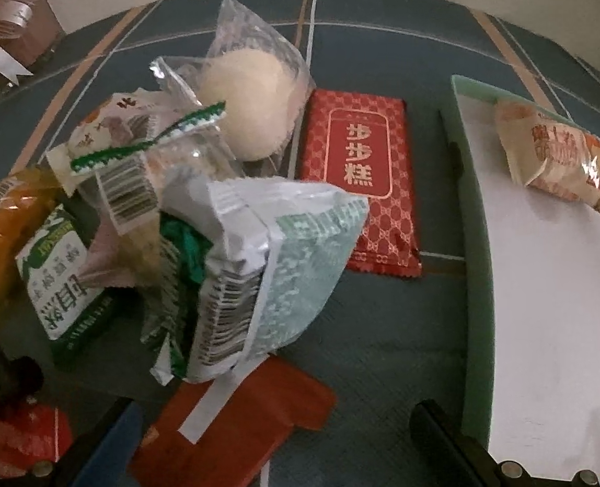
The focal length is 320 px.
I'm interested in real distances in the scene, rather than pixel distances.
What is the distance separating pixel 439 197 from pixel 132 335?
171 millimetres

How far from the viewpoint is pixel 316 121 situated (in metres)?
0.172

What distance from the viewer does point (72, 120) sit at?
0.211 meters

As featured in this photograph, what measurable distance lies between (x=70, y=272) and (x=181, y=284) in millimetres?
89

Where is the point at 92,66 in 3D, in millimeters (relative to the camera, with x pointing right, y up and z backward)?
(-207, 201, -250)

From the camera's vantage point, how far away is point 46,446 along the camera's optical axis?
0.283 ft

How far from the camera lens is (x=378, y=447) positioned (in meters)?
0.112

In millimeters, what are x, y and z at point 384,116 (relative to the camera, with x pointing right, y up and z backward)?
(49, 75, -172)

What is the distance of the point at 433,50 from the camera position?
22.3cm

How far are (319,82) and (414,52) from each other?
0.318ft

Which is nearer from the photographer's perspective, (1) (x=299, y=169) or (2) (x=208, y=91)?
(2) (x=208, y=91)

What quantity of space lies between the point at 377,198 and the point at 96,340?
0.510 ft

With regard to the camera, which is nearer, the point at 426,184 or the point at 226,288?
the point at 226,288

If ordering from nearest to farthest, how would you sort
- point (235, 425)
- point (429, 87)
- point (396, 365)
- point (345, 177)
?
1. point (235, 425)
2. point (396, 365)
3. point (345, 177)
4. point (429, 87)

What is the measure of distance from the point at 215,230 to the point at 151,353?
90 millimetres

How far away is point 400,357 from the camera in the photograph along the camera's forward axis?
12.8 cm

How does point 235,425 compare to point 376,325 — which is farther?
point 376,325

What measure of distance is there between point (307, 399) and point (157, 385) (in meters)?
0.069

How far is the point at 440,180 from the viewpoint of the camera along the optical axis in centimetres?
16.4

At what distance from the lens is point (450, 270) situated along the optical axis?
0.143 meters

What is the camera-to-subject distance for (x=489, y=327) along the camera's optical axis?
0.109 meters

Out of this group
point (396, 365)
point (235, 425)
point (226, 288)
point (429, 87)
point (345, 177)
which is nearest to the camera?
point (226, 288)

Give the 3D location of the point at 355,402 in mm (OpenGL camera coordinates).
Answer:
(24, -65, -120)
